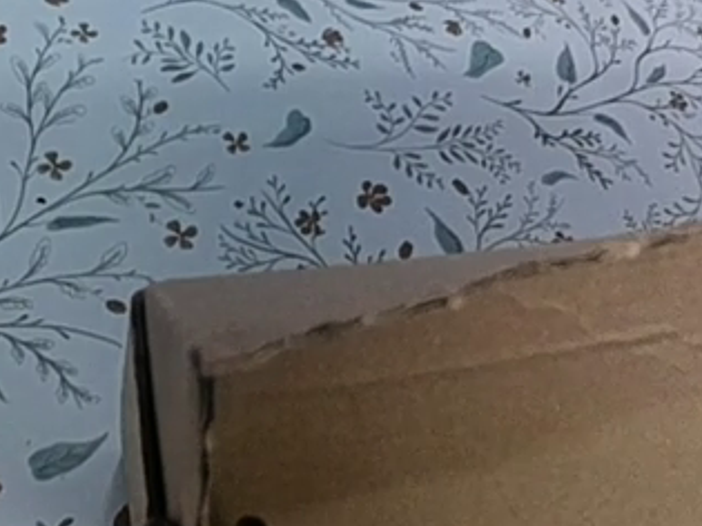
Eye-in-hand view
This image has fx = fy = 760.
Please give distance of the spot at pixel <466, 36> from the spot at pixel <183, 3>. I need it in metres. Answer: I get 0.162m.
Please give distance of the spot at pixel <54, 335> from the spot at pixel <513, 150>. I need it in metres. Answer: I get 0.247m.
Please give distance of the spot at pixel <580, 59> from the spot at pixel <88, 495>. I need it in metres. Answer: I get 0.366m.
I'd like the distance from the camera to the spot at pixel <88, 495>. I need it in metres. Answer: 0.260m from the camera.
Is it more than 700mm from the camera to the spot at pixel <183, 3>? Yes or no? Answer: No.
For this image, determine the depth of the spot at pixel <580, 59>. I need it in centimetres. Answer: Looks like 44.5cm.
